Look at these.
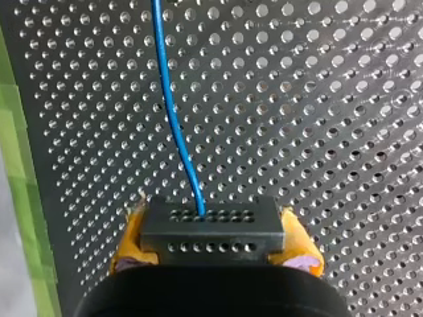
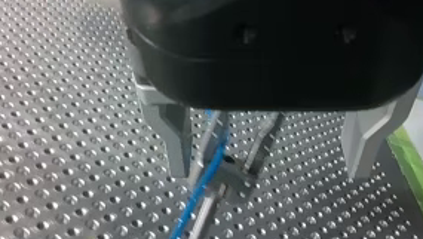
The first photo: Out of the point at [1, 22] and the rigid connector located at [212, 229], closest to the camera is the rigid connector located at [212, 229].
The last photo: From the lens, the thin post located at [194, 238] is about twenty-four centimetres away.
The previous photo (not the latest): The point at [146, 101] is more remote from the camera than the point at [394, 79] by six centimetres.
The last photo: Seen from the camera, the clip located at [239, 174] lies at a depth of twenty-one centimetres.
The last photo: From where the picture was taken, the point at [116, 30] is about sixty-two centimetres away.
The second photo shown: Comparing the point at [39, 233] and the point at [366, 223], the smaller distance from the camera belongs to the point at [39, 233].
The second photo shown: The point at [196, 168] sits twenty-one centimetres from the camera.
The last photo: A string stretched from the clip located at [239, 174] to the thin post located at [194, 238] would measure five centimetres.
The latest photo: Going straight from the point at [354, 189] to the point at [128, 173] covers twenty-four centimetres.
